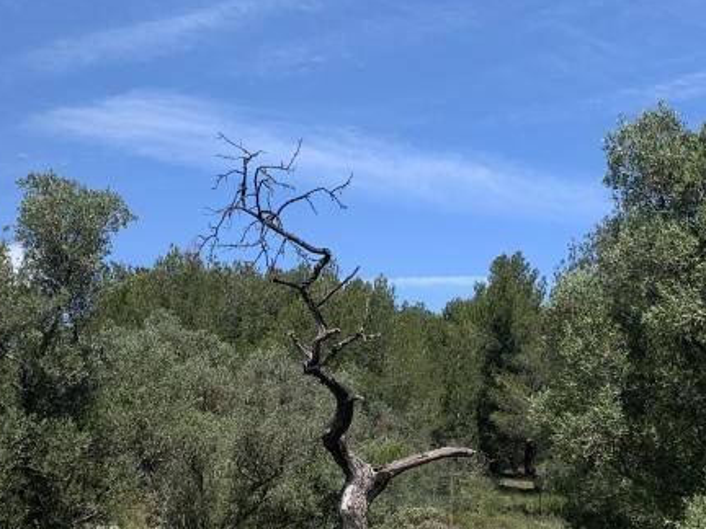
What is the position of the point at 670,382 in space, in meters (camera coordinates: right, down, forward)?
(4.61, 1.76, 14.33)

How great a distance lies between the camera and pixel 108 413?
18.7 meters

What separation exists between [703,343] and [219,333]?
1469 inches

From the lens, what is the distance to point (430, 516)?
118 ft

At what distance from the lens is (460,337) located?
181 ft

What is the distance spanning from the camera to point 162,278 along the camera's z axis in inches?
2094

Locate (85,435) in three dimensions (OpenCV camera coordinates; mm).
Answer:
(-4986, 3195, 17925)

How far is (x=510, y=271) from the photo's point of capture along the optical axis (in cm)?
5987

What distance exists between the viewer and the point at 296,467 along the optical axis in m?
31.3

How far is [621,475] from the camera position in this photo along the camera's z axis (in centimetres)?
1456

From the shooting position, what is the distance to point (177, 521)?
29.6m

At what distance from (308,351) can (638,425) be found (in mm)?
6678

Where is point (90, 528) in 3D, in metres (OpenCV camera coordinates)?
(-6.02, 6.05, 21.76)

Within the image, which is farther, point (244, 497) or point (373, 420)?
point (373, 420)

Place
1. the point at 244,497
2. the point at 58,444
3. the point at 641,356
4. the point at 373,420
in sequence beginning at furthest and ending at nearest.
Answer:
the point at 373,420, the point at 244,497, the point at 58,444, the point at 641,356

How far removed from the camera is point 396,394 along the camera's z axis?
152 ft

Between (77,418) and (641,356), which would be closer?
(641,356)

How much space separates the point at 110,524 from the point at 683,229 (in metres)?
17.1

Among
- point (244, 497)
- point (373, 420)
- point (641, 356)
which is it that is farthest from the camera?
point (373, 420)

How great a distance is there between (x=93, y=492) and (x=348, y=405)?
5.15 meters

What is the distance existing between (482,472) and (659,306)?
139 ft

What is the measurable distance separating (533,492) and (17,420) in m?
40.3
